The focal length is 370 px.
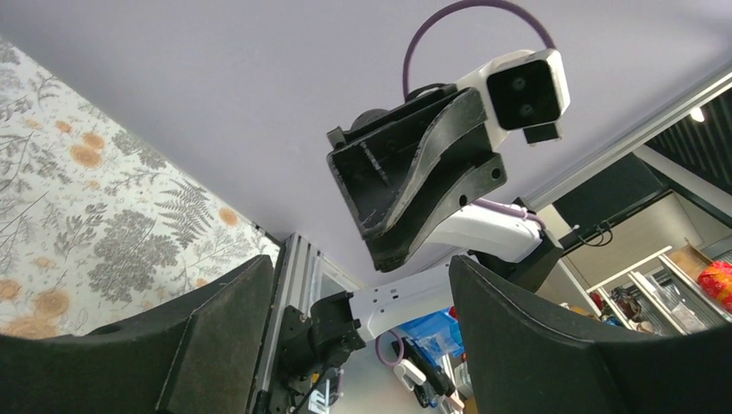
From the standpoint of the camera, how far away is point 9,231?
1.309 ft

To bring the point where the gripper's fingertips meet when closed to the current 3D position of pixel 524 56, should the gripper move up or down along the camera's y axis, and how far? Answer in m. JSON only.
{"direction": "up", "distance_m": 0.119}

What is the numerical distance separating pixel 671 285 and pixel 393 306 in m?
4.229

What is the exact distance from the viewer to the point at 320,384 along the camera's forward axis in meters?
0.614

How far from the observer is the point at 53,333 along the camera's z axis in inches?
14.68

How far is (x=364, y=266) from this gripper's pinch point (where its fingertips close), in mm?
777

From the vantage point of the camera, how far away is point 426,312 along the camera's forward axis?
1.756 feet

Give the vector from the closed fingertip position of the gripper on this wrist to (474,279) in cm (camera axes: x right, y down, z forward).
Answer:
(3.6, 0.3, -3.3)

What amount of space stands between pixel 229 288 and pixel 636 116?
0.877 m

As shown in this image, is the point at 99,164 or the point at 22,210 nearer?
the point at 22,210

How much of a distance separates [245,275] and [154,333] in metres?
0.047

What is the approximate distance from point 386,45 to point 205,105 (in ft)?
1.139

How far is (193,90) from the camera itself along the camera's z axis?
2.187 ft

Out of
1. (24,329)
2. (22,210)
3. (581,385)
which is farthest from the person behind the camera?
(22,210)

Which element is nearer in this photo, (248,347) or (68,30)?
(248,347)

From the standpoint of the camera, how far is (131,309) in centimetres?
45.1

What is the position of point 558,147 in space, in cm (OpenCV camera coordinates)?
(39.1, -13.1, 75.5)

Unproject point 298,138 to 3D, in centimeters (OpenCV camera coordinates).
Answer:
(-13.7, -14.3, 73.0)

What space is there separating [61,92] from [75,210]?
231mm

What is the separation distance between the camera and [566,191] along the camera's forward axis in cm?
79.5

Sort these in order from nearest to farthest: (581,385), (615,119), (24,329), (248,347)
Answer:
(581,385), (248,347), (24,329), (615,119)

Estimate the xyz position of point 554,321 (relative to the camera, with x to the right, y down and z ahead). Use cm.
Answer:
(4.0, 2.4, 7.9)

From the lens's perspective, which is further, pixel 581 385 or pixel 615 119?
pixel 615 119

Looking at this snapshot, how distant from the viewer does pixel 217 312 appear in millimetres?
92

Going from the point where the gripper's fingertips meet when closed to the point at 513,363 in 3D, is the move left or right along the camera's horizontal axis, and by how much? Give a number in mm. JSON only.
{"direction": "right", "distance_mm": 36}

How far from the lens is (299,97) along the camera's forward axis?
2.259ft

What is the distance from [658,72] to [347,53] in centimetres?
58.0
